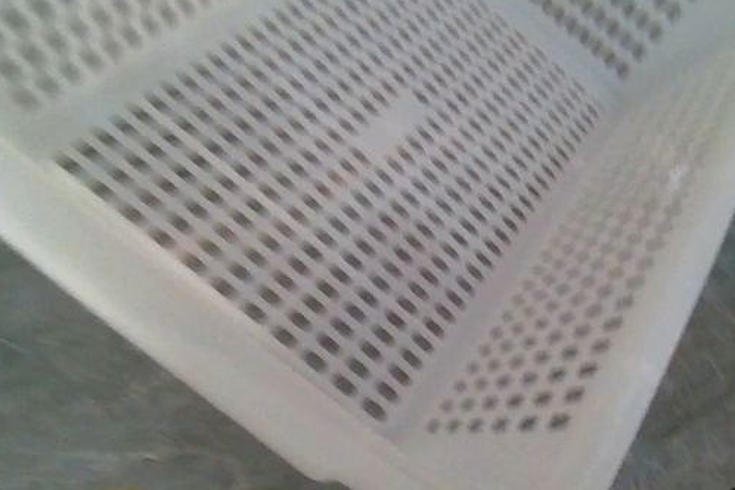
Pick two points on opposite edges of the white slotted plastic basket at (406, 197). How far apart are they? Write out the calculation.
Actual size ≈ 20.3 cm
Edge pixels: (24, 253), (715, 253)
Apparent size = 715 - 24 = 691 px
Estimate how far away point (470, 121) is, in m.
0.32
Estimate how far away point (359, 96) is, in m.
0.30
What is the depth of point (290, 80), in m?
0.29
